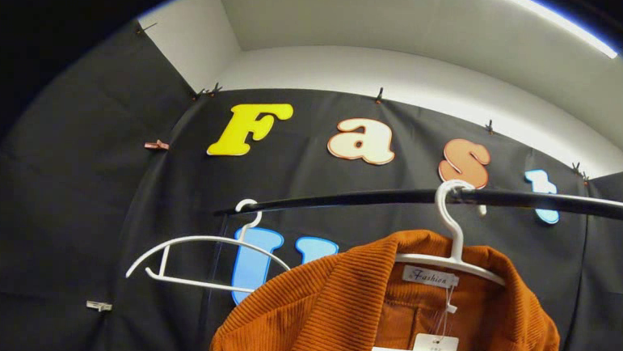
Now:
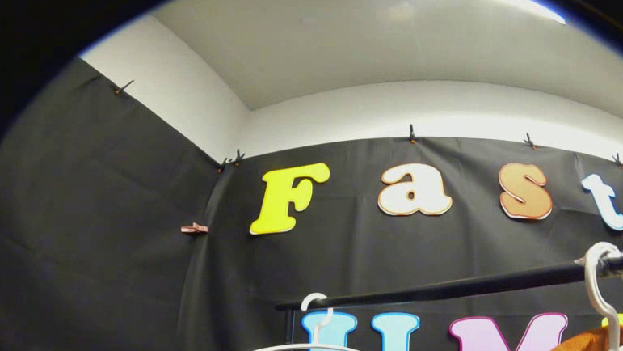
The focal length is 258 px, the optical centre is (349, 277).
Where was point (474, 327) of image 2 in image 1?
hidden
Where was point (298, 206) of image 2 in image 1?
[256, 136]
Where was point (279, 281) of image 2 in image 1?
[222, 196]
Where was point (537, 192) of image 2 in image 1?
[477, 168]
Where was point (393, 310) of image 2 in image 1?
[316, 236]
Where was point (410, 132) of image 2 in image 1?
[378, 93]
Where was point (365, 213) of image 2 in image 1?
[313, 151]
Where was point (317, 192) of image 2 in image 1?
[276, 127]
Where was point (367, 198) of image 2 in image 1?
[318, 139]
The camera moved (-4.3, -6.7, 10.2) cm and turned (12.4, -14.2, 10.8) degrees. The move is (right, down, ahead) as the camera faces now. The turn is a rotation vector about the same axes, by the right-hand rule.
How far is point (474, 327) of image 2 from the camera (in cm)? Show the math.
In image 1: hidden, so can't triangulate
Estimated depth: about 61.7 cm
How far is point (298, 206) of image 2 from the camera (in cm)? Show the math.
In image 1: (256, 136)
Lens distortion: too large to triangulate
Estimated depth: about 87.0 cm
